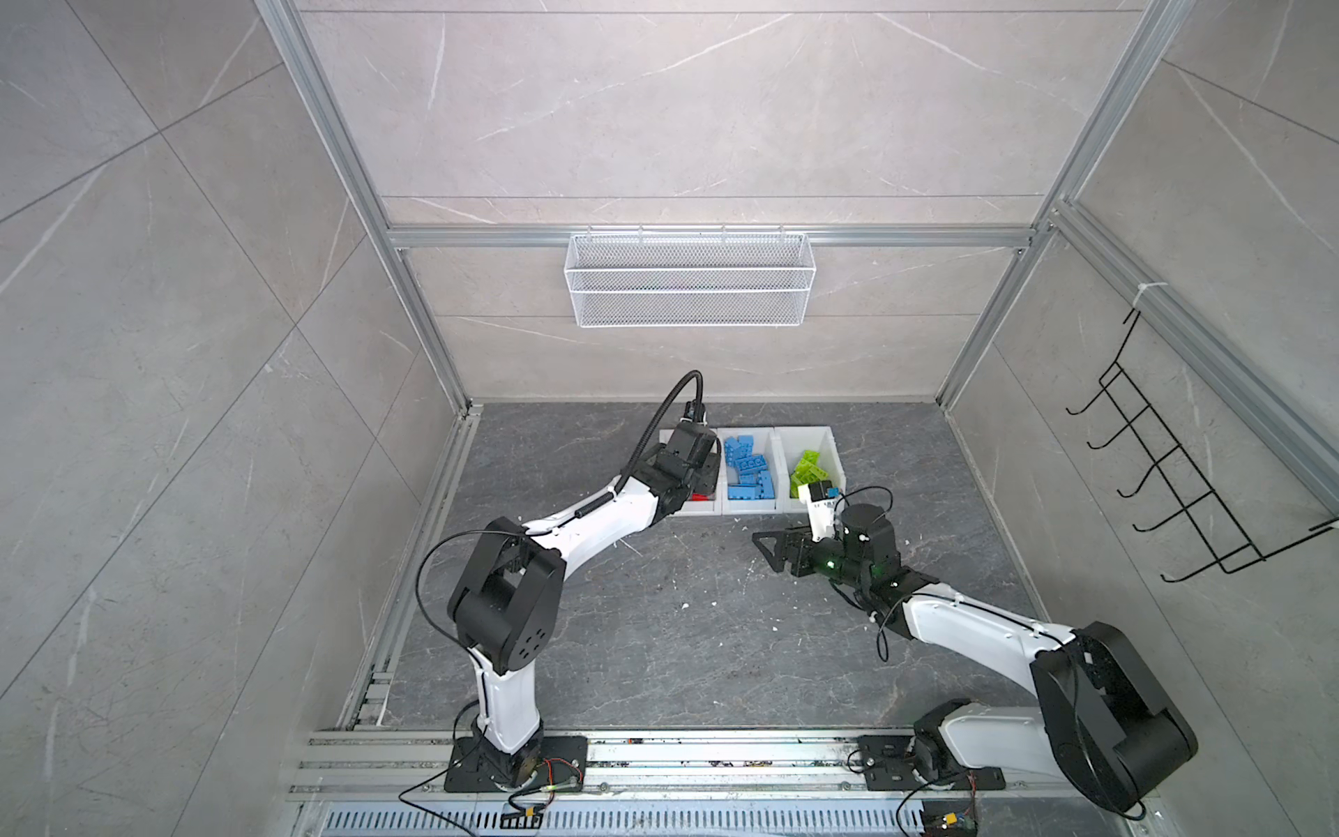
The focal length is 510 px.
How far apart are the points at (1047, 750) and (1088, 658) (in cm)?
9.8
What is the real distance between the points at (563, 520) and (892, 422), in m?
0.911
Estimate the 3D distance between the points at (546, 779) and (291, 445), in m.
0.604
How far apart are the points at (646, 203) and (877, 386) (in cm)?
71.0
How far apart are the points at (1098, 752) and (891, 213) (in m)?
0.838
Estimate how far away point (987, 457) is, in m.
1.136
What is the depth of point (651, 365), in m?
1.188
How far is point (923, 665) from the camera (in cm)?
84.6
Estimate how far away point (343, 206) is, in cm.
85.4
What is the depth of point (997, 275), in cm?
101.9
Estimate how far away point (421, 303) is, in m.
1.034
